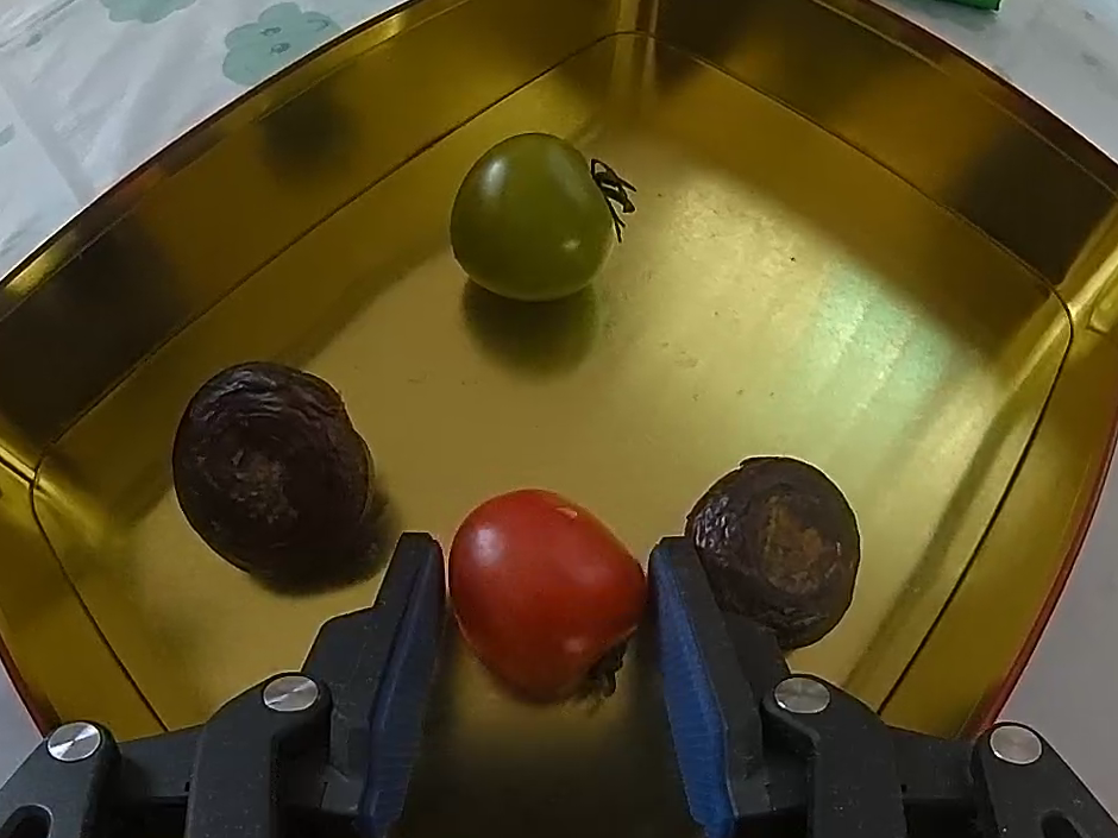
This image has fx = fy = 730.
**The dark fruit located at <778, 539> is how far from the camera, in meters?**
0.120 meters

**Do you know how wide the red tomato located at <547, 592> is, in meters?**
0.030 meters

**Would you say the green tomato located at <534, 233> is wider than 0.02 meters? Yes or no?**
yes

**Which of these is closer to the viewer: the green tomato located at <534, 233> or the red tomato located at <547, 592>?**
the red tomato

